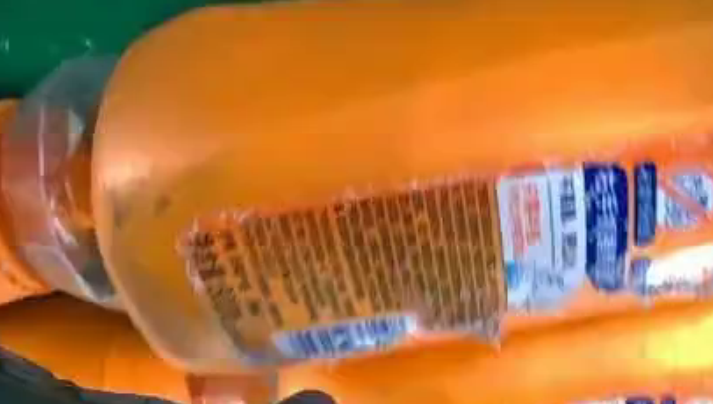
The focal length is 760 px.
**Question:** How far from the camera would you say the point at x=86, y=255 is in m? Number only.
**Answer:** 0.19

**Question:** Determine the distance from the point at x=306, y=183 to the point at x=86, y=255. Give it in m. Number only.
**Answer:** 0.06

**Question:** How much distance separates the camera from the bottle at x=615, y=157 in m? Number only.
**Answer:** 0.15

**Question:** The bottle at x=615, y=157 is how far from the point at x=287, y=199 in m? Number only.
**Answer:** 0.07

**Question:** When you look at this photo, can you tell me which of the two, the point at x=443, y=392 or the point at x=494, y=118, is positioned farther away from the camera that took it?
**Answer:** point at x=443, y=392

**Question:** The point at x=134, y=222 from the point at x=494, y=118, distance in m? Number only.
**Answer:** 0.08

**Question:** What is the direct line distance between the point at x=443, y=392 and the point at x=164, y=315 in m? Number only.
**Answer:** 0.08

